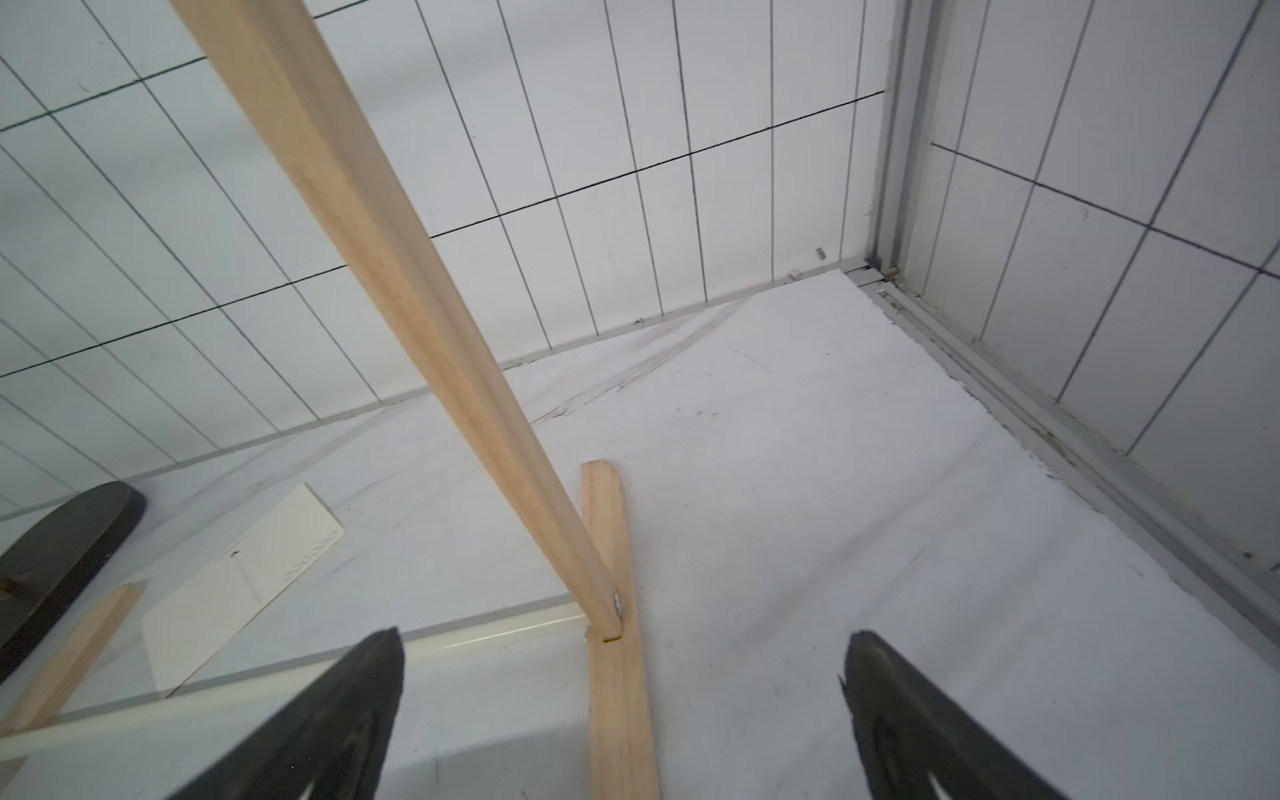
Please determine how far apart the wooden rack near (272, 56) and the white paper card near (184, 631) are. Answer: 0.435 m or so.
